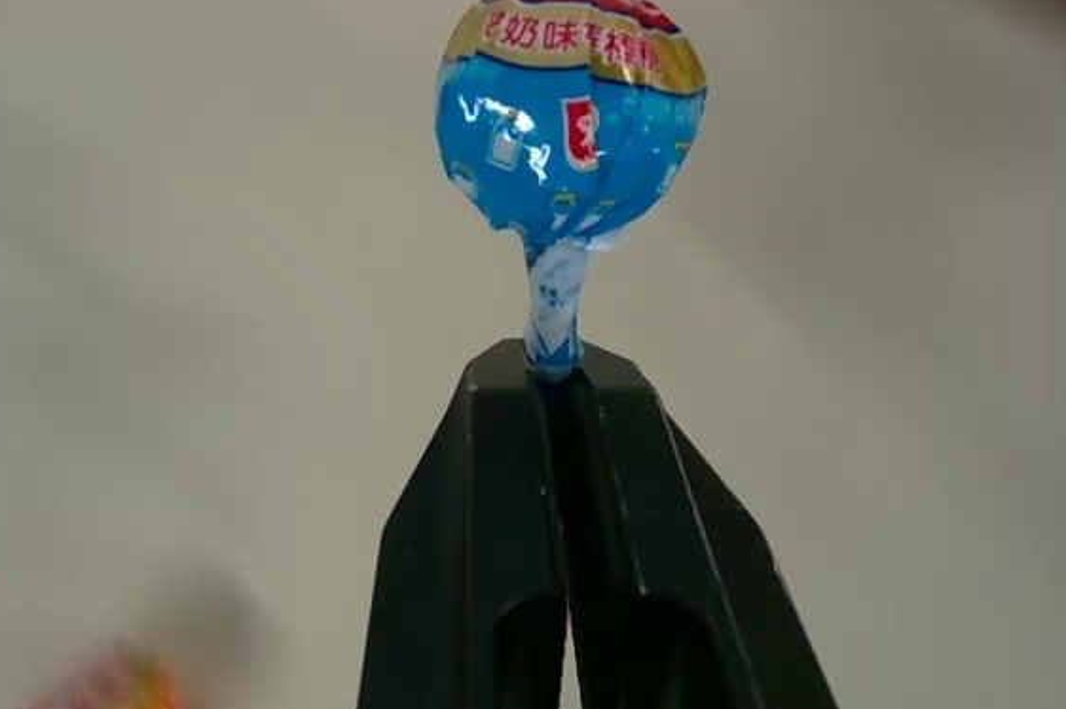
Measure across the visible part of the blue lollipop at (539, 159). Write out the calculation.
Actual span ~ 2.7 cm
Edges: (436, 106), (643, 213)
Span in pixels = sqrt((643 - 436)**2 + (213 - 106)**2) = 233 px
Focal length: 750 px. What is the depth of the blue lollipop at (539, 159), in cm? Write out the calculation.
Depth = focal length * actual span / span in pixels = 750 * 2.7 / 233 = 8.7 cm
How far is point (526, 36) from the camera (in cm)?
8.3
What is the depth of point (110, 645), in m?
0.166
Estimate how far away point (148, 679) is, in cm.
16.4
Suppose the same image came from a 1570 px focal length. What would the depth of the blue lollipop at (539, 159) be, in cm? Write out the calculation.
Depth = focal length * actual span / span in pixels = 1570 * 2.7 / 233 = 18.2 cm
